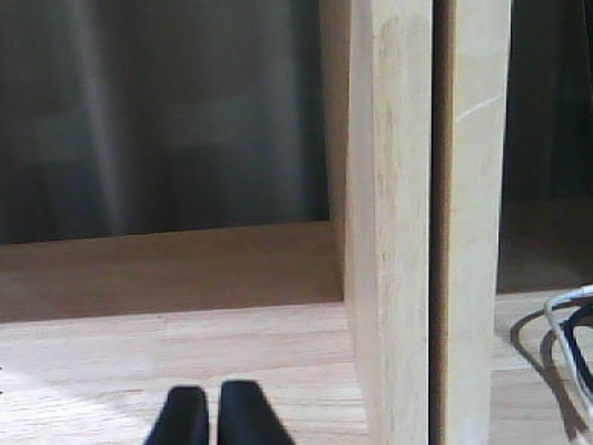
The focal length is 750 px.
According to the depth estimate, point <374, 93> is 24.8 cm from the camera.
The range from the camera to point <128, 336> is 45.6 cm.
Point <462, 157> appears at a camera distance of 25.8 cm.
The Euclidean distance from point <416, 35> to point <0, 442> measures 28.4 cm.
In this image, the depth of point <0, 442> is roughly 37.0 cm.
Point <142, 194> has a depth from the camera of 65.6 cm.
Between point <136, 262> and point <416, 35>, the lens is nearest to point <416, 35>.
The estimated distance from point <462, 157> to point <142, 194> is 44.1 cm.
